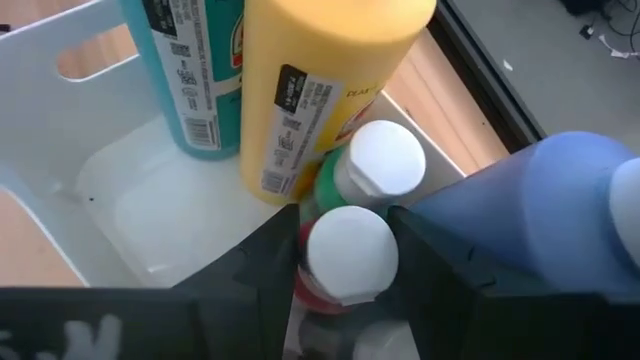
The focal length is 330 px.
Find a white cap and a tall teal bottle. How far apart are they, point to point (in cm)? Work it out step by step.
White cap: pixel (381, 166), depth ≈ 9.9 cm
Tall teal bottle: pixel (185, 30), depth ≈ 10.0 cm
Difference across the image ≈ 7.3 cm
Depth difference = 10.0 - 9.9 = 0.1 cm
Distance = sqrt(difference across the image^2 + depth difference^2) = sqrt(7.3^2 + 0.1^2) = 7.3 cm
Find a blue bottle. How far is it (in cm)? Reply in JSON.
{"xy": [545, 208], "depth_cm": 6.6}
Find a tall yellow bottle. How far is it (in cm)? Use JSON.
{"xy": [327, 46], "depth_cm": 7.3}
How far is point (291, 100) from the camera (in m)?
0.094
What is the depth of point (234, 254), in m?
0.070
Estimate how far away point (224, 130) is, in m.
0.161
